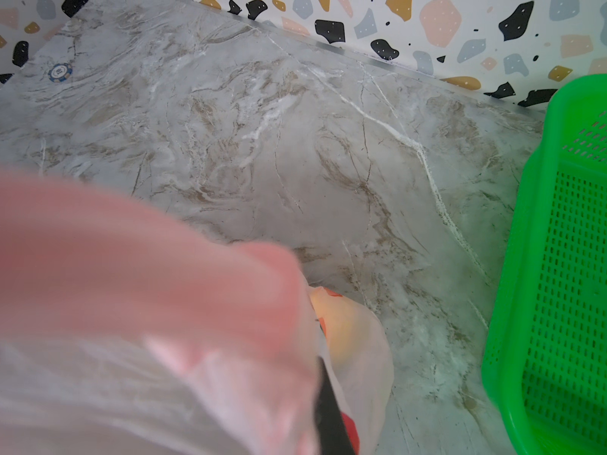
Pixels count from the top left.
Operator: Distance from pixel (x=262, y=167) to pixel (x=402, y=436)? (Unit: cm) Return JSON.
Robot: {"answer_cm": 33.9}
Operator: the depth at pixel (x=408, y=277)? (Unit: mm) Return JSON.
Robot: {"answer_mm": 306}
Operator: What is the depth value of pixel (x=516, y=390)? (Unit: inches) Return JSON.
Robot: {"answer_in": 7.2}
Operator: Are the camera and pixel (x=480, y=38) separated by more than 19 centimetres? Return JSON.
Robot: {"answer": true}
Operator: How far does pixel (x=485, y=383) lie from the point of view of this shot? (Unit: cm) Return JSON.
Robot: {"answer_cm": 25.5}
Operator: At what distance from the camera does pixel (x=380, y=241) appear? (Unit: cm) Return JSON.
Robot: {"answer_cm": 32.2}
